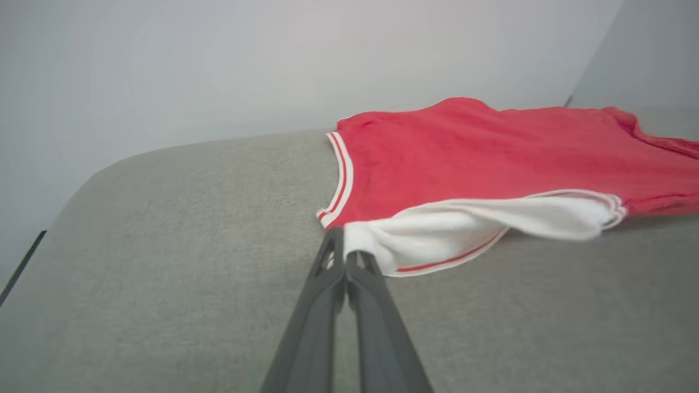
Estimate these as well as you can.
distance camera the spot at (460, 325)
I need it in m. About 0.186 meters from the camera.
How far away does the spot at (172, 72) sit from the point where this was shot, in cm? It's roughly 44.1 centimeters from the lens.
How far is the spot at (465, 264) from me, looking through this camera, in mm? I'd estimate 215 millimeters.
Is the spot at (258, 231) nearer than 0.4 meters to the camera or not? yes
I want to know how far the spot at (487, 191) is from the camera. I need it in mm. The depth is 258 millimeters.
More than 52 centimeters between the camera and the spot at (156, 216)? no
